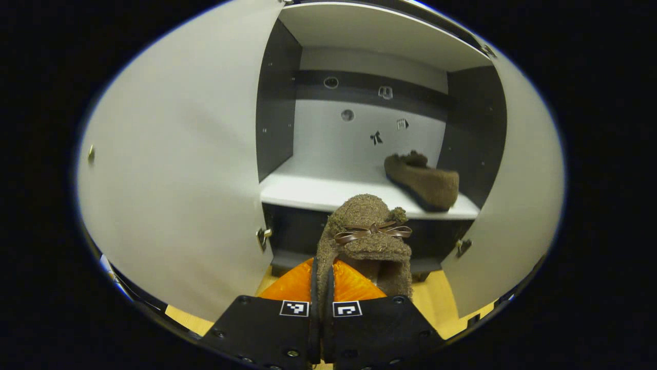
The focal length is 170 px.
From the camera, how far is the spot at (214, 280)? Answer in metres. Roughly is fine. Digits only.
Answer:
0.14
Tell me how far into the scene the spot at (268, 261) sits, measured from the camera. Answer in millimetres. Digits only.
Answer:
324
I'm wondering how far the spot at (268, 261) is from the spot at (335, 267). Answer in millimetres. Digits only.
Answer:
278
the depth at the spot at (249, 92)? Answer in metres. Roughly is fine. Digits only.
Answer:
0.17
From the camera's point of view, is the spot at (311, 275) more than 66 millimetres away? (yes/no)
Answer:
yes
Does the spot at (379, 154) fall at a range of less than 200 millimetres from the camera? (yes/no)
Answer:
no
